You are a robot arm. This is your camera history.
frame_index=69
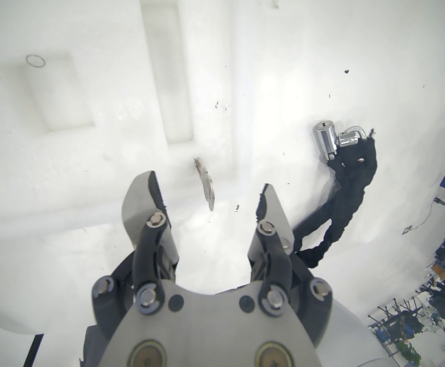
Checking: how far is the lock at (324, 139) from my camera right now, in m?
about 0.189 metres

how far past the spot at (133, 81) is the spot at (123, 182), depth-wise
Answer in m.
about 0.029 metres

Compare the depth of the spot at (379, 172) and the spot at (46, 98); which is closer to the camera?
the spot at (46, 98)

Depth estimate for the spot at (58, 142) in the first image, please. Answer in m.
about 0.113 metres

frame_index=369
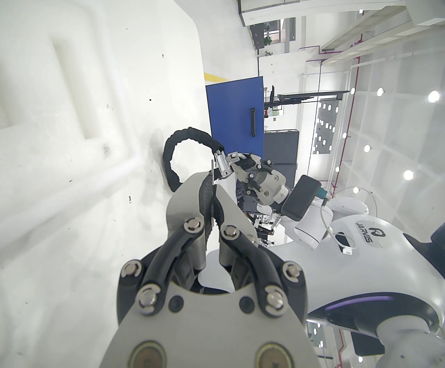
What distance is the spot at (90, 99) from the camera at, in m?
about 0.173 metres

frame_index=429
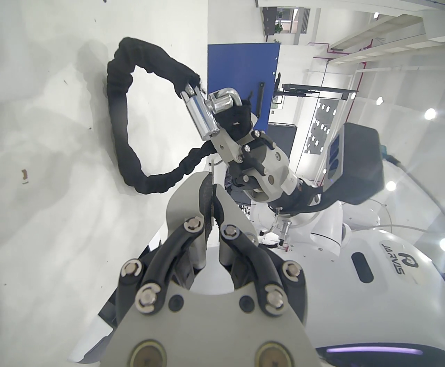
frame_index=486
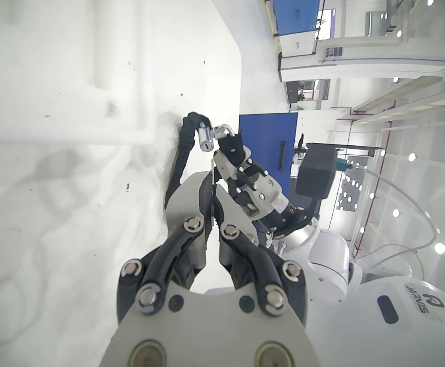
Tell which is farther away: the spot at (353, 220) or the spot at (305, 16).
the spot at (353, 220)

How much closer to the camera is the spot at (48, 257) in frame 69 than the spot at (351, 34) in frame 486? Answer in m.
3.942 metres

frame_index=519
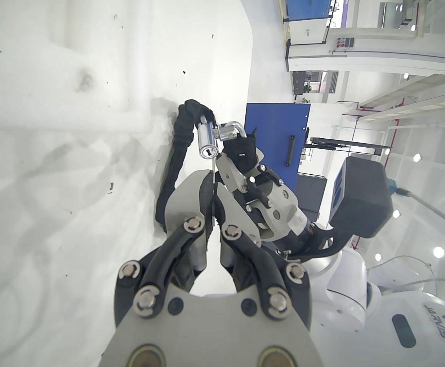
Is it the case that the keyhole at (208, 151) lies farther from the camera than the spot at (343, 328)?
nope

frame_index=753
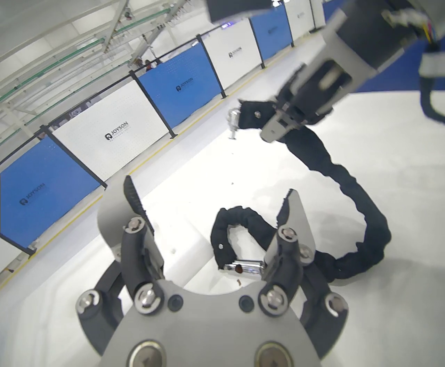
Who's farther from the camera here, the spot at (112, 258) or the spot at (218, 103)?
the spot at (218, 103)

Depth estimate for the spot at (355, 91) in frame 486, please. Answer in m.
about 5.357 metres

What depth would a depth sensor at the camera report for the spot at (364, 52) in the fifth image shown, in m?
about 4.050 metres

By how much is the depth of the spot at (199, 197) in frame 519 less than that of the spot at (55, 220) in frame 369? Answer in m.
0.063 metres

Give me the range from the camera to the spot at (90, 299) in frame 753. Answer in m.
about 0.068 metres

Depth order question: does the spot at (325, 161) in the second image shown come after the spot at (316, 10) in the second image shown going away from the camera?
yep

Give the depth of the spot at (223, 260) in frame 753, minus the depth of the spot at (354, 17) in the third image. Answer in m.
-4.048 metres

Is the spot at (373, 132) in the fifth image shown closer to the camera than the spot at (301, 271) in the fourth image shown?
nope

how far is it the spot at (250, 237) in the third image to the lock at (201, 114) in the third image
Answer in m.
about 0.104 metres

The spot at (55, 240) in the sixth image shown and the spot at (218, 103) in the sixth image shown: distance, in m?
about 3.507 metres

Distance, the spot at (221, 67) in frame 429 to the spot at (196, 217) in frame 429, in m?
about 0.765 metres

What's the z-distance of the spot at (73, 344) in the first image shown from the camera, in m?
about 0.327 metres

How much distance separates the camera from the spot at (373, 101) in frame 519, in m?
about 5.668 metres

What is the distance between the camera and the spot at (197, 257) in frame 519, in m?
about 0.091 metres

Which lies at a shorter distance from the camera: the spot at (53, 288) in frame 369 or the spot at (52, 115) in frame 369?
the spot at (52, 115) in frame 369

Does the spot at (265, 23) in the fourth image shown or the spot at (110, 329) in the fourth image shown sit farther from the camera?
the spot at (265, 23) in the fourth image shown

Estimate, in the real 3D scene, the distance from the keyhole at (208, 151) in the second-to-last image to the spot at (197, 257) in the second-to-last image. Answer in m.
about 0.101 metres

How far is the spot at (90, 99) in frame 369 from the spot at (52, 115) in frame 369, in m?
about 0.048 metres

